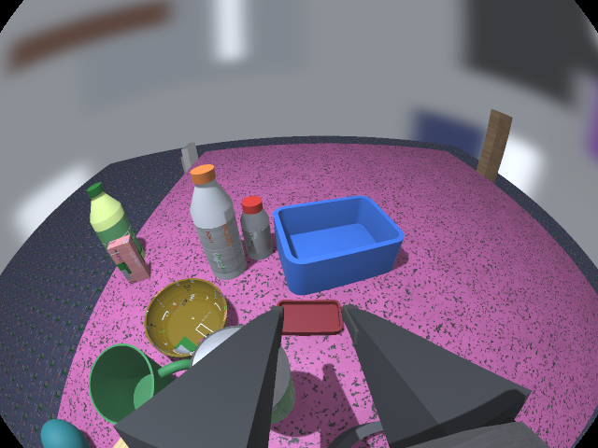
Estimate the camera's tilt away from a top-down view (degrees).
53

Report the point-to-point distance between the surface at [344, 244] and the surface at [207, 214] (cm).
22.6

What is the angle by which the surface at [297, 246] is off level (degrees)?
0

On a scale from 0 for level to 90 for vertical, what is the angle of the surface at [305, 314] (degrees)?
0

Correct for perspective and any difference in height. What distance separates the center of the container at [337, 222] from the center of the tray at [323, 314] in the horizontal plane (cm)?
12.8

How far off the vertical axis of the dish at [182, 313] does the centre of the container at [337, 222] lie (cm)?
24.3

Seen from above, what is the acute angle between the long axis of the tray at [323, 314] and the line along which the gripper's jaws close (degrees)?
1

